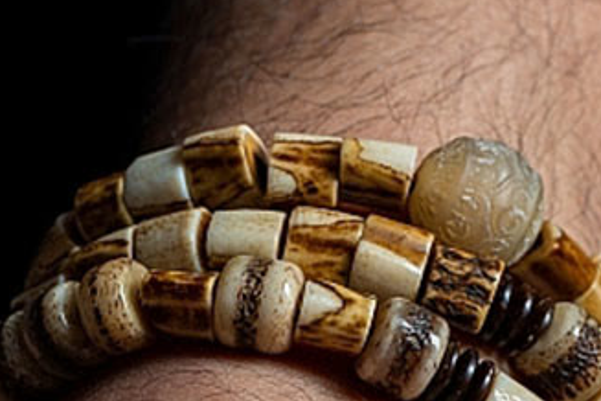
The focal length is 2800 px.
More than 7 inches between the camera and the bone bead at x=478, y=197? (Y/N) Y
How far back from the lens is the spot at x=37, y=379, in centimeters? Approximately 30.3 centimeters
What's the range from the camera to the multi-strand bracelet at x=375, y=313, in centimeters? Approximately 29.5 centimeters
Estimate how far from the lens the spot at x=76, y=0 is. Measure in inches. Approximately 15.7 inches
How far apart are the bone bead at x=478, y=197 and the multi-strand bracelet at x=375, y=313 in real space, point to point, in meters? Approximately 0.018 meters
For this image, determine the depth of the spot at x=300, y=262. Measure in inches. Approximately 11.8 inches
